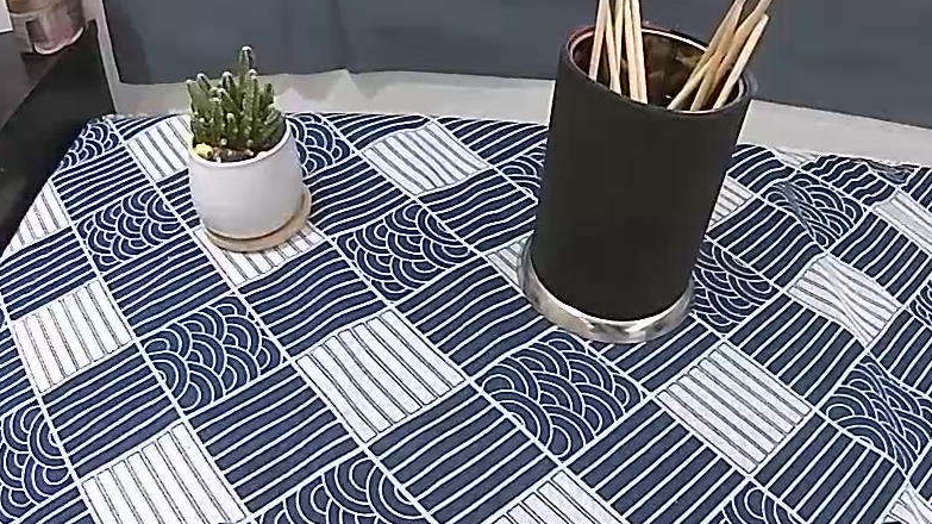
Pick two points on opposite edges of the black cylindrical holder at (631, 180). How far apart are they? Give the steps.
Real span ≈ 9.8 cm
Opposite edges: (544, 170), (710, 218)
Span in the image = √((710 - 544)² + (218 - 170)²) = 173 px
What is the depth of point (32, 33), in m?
0.48
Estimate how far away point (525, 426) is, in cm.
40.4
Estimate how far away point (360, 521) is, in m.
0.35
